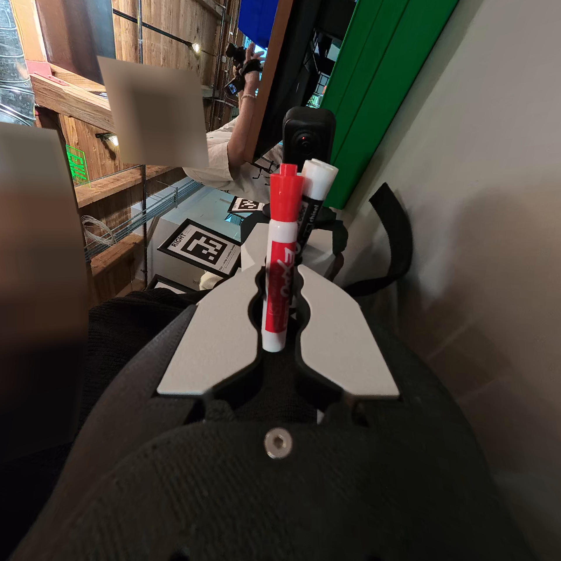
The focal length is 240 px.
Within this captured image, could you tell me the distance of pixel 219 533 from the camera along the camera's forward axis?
39mm

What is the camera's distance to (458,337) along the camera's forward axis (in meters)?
0.11

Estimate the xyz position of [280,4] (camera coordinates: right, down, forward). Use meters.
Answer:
(0.000, -0.613, 0.523)

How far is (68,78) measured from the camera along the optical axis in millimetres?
2202

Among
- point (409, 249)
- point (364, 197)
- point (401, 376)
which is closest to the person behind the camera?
point (401, 376)

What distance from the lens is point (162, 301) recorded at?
0.41 meters

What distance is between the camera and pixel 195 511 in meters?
0.04

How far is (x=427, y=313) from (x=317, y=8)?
2.505ft

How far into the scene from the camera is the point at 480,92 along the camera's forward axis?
0.16 meters

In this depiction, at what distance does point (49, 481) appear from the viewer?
0.691ft

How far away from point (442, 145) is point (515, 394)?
0.604 ft

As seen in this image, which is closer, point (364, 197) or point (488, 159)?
point (488, 159)

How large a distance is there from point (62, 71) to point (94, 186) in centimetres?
127.9

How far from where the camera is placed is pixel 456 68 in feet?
0.68

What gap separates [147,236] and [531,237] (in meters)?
5.24

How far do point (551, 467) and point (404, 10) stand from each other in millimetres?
406

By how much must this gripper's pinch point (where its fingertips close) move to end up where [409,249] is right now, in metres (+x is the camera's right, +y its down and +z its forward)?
(0.093, -0.015, 0.024)

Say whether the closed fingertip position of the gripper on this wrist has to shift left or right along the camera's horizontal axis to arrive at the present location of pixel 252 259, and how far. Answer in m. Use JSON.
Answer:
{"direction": "left", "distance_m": 0.019}

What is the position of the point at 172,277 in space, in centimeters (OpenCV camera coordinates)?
(-223.4, -5.8, 488.4)

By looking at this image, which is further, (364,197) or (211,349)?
(364,197)

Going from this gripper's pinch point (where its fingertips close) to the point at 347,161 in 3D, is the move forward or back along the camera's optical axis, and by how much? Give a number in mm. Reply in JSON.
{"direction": "forward", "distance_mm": 220}

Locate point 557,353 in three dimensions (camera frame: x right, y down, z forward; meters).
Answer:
(0.089, 0.023, 0.076)

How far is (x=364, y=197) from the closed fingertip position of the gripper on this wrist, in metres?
0.24

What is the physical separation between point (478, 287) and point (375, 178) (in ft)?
0.81

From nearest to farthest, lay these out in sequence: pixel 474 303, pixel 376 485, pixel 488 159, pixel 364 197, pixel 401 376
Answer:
pixel 376 485, pixel 401 376, pixel 474 303, pixel 488 159, pixel 364 197

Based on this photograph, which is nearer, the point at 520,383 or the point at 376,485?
the point at 376,485

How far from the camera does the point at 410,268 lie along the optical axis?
167 millimetres
